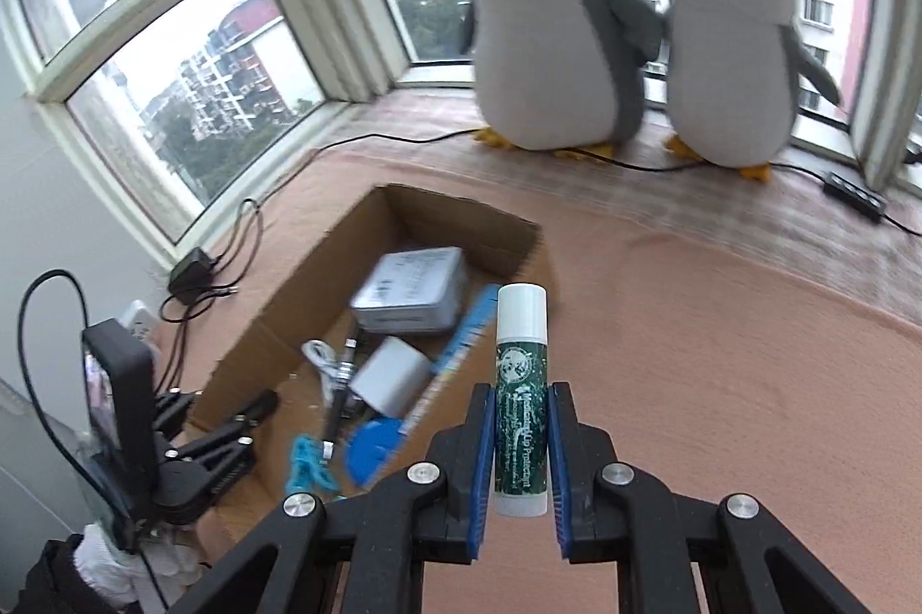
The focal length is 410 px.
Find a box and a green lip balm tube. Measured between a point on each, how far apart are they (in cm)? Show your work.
Box: at (505, 248), depth ≈ 27.5 cm
Green lip balm tube: at (519, 495), depth ≈ 10.2 cm
Offset across the image ≈ 8.6 cm
Depth offset = 27.5 − 10.2 = 17.3 cm
Distance = √(offset across the image² + depth offset²) = √(8.6² + 17.3²) = 19.3 cm
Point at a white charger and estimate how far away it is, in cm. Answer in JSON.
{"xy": [395, 373], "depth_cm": 24.6}
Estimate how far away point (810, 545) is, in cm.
15.0
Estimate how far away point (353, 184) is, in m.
0.445
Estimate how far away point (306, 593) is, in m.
0.047
